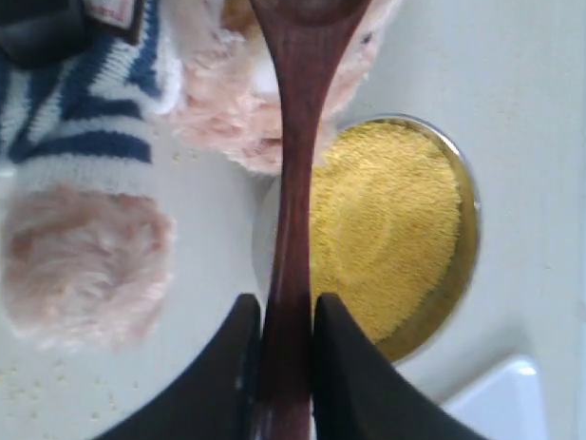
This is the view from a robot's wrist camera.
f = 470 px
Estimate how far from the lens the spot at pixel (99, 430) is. 254 mm from the camera.
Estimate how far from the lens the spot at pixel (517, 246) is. 397 mm from the camera.
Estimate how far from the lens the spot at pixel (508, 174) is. 381 mm from the camera.
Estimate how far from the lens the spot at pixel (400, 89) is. 318 mm from the camera.
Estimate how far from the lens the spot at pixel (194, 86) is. 158 mm from the camera.
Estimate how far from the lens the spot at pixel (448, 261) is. 291 mm from the camera.
